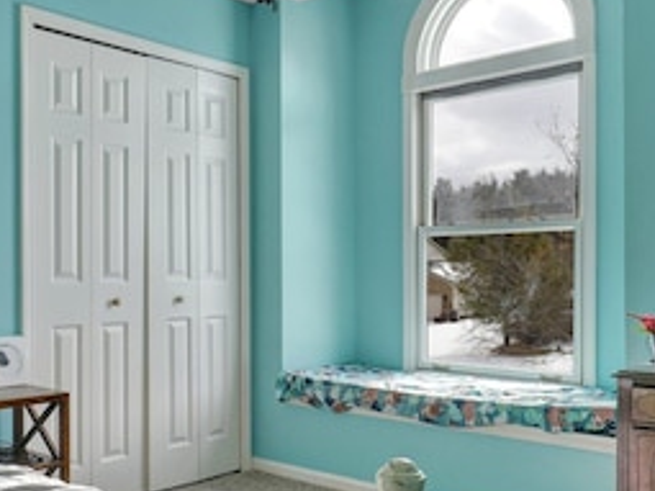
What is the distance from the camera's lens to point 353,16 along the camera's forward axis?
474 centimetres

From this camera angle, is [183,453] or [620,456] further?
[183,453]

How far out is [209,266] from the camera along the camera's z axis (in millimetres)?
4249

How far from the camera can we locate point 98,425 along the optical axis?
365 centimetres

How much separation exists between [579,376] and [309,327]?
1.41 m

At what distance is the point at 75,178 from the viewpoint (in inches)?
142

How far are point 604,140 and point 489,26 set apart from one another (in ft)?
2.91

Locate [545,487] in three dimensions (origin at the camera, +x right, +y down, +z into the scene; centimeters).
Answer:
(90, 102, 339)

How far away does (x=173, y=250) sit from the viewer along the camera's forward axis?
4049 millimetres

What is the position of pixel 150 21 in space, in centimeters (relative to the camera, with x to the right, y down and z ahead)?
(-90, -111, 395)

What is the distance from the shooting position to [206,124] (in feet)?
13.9

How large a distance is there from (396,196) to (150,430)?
1.85m

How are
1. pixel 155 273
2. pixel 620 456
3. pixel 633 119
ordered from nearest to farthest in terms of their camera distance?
pixel 620 456 → pixel 633 119 → pixel 155 273

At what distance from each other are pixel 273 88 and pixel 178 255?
1.06 m

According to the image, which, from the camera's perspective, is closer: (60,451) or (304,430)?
(60,451)

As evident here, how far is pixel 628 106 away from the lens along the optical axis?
329 centimetres

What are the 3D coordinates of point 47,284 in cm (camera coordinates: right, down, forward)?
(-127, 18, 345)

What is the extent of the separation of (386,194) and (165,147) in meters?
1.29

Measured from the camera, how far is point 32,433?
121 inches

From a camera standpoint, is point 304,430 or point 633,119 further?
point 304,430

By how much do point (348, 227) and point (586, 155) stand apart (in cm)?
140

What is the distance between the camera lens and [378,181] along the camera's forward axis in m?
4.59

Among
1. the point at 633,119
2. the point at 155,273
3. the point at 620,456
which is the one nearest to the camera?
the point at 620,456
